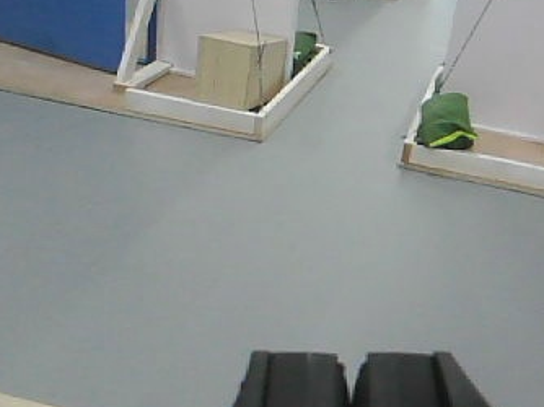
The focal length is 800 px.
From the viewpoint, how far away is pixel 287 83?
3258 millimetres

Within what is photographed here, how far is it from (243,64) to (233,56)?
0.143ft

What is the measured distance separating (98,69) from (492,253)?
6.131 ft

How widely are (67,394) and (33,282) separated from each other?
42.2cm

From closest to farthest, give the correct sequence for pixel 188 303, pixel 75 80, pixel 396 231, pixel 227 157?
pixel 188 303 < pixel 396 231 < pixel 227 157 < pixel 75 80

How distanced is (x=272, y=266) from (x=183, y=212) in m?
0.368

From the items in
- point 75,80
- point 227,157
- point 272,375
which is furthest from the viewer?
point 75,80

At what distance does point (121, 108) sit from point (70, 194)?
71.8 centimetres

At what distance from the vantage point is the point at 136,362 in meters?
1.706

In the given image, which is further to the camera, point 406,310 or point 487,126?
point 487,126

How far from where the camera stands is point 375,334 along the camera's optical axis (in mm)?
1867

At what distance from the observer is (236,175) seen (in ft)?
8.543

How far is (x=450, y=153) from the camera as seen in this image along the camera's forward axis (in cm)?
274.8

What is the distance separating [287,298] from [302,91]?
5.029 feet

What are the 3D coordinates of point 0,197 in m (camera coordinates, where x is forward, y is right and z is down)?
(2.325, -0.739, -0.017)

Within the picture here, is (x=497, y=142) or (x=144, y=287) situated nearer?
(x=144, y=287)

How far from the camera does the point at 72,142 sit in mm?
2726

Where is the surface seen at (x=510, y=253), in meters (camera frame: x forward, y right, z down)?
(2.290, 0.690, 0.144)

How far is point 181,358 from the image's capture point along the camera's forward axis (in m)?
1.728

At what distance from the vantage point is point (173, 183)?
2.511 metres

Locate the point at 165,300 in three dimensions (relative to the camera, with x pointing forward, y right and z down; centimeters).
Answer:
(192.6, -24.5, 22.6)

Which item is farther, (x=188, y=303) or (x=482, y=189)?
(x=482, y=189)

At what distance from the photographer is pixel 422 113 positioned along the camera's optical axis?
289.0cm
